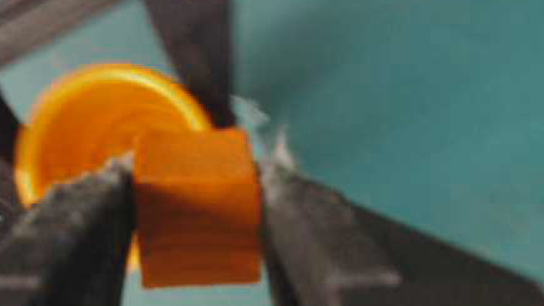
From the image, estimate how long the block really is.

Roughly 3.0 cm.

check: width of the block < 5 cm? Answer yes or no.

Yes.

